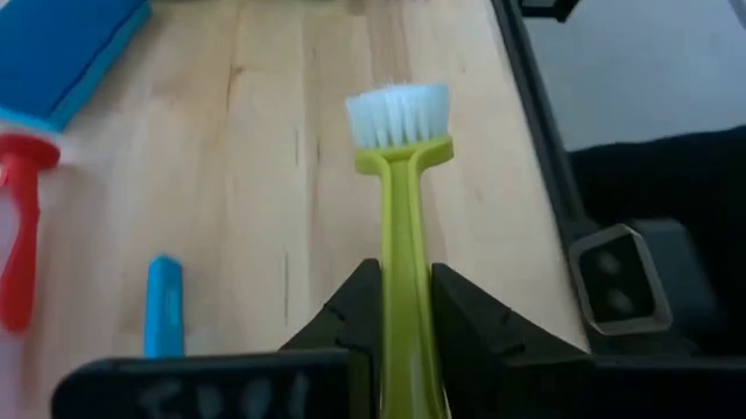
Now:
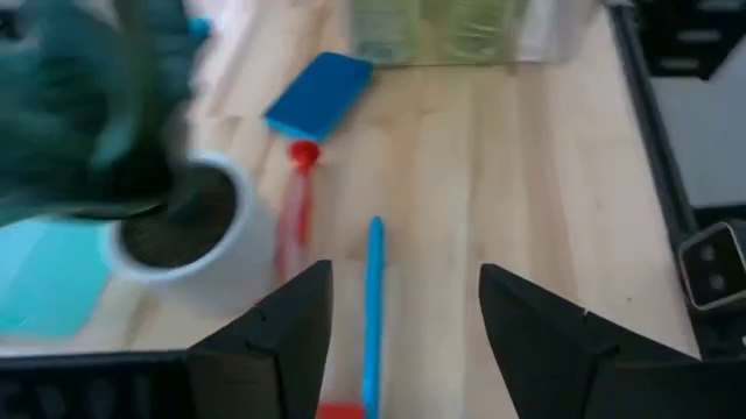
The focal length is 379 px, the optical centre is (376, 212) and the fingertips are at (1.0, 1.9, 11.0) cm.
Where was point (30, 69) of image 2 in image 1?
out of view
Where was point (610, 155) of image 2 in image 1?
[486, 123]
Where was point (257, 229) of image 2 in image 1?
out of view
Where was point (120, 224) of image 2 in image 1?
out of view
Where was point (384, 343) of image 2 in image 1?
out of view
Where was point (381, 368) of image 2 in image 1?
out of view
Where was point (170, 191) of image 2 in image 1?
out of view
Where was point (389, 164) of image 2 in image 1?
[185, 160]
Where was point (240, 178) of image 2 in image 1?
out of view
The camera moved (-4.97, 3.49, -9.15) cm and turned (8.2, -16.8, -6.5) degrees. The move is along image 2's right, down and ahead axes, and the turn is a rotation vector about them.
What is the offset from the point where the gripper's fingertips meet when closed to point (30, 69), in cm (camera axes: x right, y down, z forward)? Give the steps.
Same point in image 1: out of view, so can't triangulate
Depth: about 13.5 cm
Right of the camera: about -12.5 cm
Down from the camera: about -5.2 cm
From the fingertips = (right, down, depth) - fingertips = (-12.5, -5.2, 13.5) - (1.0, 1.9, 11.0) = (-13.5, -7.1, 2.5) cm
If I closed now, would that point be between the fingertips? no
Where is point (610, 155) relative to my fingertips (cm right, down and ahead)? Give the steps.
Same point in image 1: (486, 123)
Lens distortion: small
Without the rotation = (486, 123) rotated by (-8.2, 16.8, 6.5) degrees = (626, 192)
Disparity in y = 192 - 155 = 37 px
Pixels from centre = 192 - 212 = -20 px
Depth = (focal length * move down - pixels from centre * move ahead) / disparity = (379 * 3.49 - (-20) * (-9.15)) / 37 = (1322.71 - 183) / 37 = 1139.71 / 37 = 30.8 cm
Right of the camera: about 19.3 cm
Down from the camera: about -4.7 cm
From the fingertips = (right, down, depth) - fingertips = (19.3, -4.7, 30.8) - (1.0, 1.9, 11.0) = (18.3, -6.6, 19.8) cm
If I closed now, would that point be between the fingertips? no
